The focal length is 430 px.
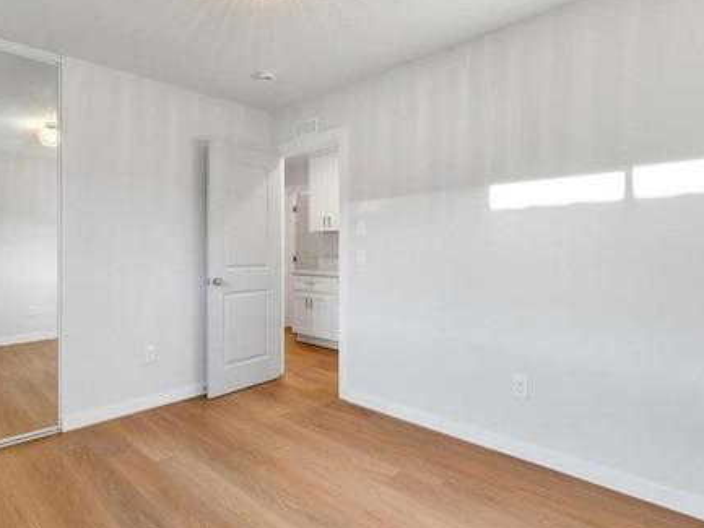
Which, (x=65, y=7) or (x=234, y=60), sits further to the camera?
(x=234, y=60)

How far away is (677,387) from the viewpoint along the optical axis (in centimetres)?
216

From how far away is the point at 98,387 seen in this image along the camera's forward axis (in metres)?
2.82

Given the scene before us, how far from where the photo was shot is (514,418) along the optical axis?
262 cm

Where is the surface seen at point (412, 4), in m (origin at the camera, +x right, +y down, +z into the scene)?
(0.29, -1.35, 2.28)

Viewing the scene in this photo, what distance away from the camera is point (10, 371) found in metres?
2.51

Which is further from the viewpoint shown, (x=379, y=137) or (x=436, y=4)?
(x=379, y=137)

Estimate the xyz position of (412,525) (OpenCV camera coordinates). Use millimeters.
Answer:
(245, 1130, 1934)

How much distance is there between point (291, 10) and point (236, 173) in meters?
1.58

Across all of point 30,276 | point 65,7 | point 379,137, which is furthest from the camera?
point 379,137

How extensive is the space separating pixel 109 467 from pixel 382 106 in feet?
9.46

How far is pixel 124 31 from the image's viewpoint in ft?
7.75

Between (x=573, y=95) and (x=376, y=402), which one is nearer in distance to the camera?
(x=573, y=95)

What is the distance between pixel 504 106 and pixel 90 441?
3215 mm

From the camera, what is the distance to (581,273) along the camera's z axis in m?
2.40

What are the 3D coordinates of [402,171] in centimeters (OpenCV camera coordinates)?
(33, -65, 309)

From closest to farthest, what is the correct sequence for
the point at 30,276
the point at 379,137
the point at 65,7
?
the point at 65,7, the point at 30,276, the point at 379,137

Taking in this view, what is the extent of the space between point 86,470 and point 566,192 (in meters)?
2.96

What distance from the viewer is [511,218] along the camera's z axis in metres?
2.62

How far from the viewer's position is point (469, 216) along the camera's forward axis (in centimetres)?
278

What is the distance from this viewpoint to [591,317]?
2371mm

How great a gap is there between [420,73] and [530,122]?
0.85 meters

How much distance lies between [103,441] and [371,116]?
9.38 feet
